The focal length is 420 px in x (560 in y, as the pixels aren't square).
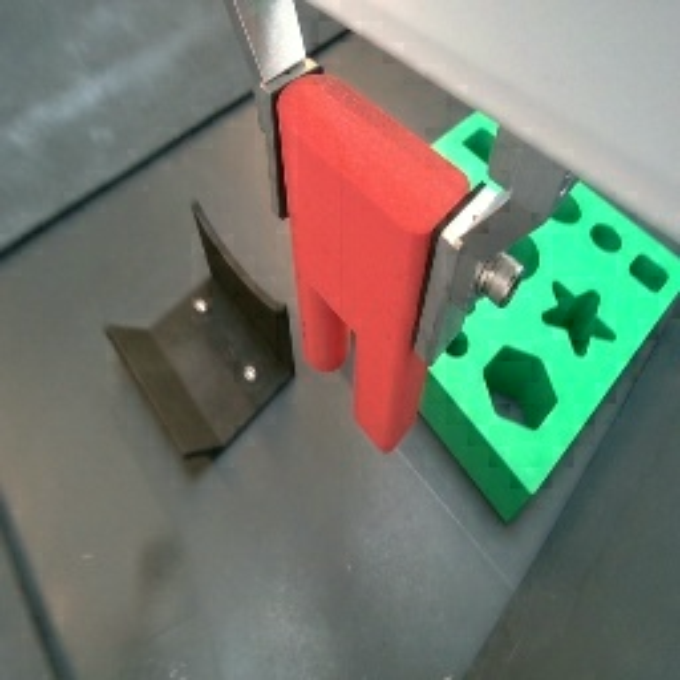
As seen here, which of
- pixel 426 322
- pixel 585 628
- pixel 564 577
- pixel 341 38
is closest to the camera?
pixel 426 322

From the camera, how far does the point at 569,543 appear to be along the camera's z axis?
28.4cm

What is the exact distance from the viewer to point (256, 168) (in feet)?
1.586

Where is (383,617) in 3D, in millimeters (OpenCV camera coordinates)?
(35, 141, 283)

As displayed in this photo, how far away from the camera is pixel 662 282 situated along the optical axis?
0.350 m

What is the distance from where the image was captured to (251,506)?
316 millimetres

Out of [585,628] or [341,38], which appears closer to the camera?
[585,628]

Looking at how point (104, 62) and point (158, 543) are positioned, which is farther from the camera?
point (104, 62)

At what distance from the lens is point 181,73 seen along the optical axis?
49.9 centimetres

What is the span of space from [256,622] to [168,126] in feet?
1.390

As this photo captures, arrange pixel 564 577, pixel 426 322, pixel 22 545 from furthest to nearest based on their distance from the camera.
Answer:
pixel 22 545 → pixel 564 577 → pixel 426 322

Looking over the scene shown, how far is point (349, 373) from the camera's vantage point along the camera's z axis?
0.365 meters

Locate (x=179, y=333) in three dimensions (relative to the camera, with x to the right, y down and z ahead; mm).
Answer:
(-139, -6, 376)

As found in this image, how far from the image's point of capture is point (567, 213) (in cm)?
39.8

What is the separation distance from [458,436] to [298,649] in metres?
0.159

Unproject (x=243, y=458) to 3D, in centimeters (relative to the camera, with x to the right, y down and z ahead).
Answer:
(-7.1, 6.9, 33.3)

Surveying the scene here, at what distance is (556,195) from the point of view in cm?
8.9

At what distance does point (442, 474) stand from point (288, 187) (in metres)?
0.237

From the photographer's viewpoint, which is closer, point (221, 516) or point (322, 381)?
point (221, 516)

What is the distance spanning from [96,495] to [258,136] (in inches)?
13.73

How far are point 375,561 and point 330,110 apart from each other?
245 mm

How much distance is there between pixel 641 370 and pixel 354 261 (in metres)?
0.350

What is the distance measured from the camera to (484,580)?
29.3cm
